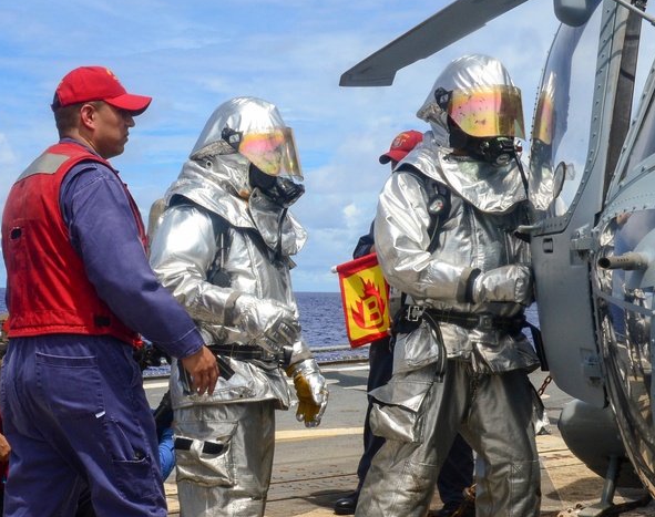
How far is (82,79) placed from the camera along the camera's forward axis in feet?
11.3

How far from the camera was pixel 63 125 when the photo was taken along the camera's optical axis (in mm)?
3494

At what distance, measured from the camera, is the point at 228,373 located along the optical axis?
12.8 feet

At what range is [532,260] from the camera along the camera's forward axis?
3.91 meters

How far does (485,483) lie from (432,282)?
800 mm

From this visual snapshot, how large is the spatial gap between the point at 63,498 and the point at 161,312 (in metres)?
0.70

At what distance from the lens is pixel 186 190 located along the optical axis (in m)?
4.07

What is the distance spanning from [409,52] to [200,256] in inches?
207

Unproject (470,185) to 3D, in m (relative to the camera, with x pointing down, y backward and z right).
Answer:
(-0.27, -4.05, 0.53)

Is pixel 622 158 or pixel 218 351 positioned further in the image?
pixel 218 351

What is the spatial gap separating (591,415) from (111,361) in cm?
289

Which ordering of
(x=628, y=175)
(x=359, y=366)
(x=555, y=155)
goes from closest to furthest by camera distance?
(x=628, y=175), (x=555, y=155), (x=359, y=366)

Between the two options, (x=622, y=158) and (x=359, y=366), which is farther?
(x=359, y=366)

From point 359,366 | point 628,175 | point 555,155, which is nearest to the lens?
point 628,175

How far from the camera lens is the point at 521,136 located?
4159 mm

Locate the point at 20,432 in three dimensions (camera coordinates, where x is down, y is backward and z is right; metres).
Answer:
(0.54, -3.29, -0.95)

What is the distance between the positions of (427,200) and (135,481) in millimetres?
1564

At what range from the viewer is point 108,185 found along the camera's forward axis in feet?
10.7

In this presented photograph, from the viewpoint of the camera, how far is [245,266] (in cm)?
412

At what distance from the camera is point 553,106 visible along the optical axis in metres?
3.93

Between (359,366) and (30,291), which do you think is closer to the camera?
(30,291)

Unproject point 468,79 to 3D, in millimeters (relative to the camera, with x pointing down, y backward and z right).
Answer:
(-677, -4144, 531)

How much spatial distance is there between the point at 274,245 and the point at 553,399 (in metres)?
8.78
